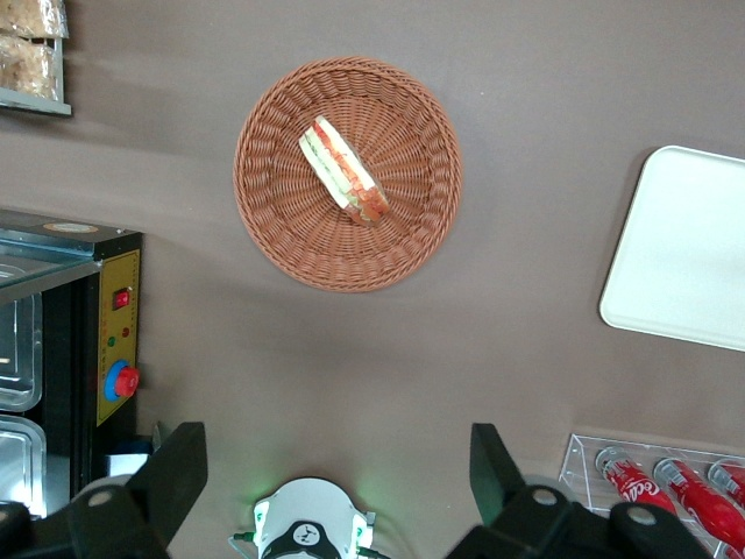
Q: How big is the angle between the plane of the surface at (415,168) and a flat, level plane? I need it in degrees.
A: 3 degrees
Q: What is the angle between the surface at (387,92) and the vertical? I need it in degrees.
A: 31 degrees
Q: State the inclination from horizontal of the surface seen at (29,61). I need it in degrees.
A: 14 degrees
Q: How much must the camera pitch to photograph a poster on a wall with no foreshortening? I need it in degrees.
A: 77 degrees
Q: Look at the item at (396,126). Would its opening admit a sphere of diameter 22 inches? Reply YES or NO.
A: NO
